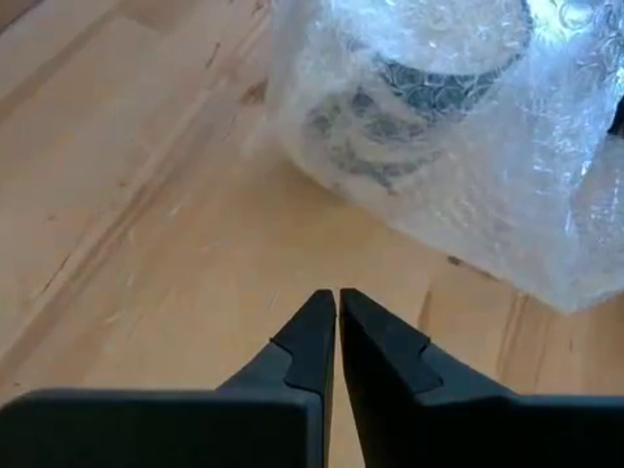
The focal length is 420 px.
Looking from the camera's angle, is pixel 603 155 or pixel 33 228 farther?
pixel 603 155

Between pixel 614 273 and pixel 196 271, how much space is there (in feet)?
0.809

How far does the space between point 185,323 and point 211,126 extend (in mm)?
130

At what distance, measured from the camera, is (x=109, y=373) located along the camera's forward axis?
0.192m

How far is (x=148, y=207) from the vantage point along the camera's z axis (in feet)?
0.772

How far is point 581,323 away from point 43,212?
12.59 inches

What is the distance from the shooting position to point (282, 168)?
0.268 m

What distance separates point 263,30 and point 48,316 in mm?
248

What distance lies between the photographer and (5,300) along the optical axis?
196 millimetres

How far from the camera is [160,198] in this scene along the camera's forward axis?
0.786 ft

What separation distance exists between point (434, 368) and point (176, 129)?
0.790 ft

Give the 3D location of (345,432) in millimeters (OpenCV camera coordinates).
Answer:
(16, 97, 205)

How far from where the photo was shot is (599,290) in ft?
0.847

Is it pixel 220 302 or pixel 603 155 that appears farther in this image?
pixel 603 155

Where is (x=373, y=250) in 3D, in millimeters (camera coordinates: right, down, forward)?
(36, 10, 256)

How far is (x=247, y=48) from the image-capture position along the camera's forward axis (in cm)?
30.7

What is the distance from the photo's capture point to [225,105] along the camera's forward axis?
281 millimetres

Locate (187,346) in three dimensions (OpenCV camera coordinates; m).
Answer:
(-0.062, 0.056, 0.206)

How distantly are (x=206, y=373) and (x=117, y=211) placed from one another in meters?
0.103

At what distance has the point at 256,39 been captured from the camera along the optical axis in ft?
1.027
